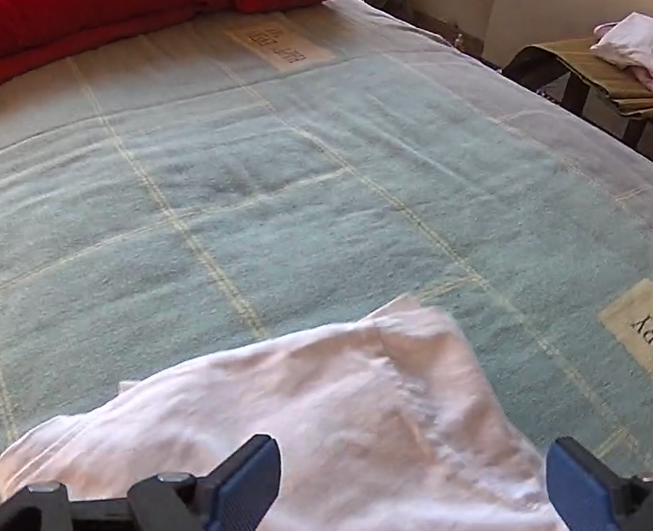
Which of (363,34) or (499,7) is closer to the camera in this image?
(363,34)

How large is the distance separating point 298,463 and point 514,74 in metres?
1.159

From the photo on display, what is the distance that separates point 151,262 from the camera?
0.398 metres

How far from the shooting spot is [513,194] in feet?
1.602

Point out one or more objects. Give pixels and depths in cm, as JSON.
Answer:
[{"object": "bedspread", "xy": [261, 183], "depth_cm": 47.8}]

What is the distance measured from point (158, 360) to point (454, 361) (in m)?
0.168

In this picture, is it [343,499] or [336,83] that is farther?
[336,83]

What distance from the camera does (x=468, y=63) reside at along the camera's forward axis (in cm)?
73.2

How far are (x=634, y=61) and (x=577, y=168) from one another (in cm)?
66.2

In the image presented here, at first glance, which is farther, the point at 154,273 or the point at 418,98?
the point at 418,98

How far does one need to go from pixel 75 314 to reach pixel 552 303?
1.046 ft

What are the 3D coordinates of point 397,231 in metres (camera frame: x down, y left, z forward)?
(-0.025, -0.052, 0.438)

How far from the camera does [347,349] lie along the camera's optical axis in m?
0.315

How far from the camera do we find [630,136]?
4.761 ft

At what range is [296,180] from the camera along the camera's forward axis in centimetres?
48.6

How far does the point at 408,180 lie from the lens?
19.39 inches

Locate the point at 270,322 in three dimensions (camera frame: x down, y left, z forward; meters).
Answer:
(0.034, 0.034, 0.361)

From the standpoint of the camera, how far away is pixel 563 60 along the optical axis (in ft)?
3.444
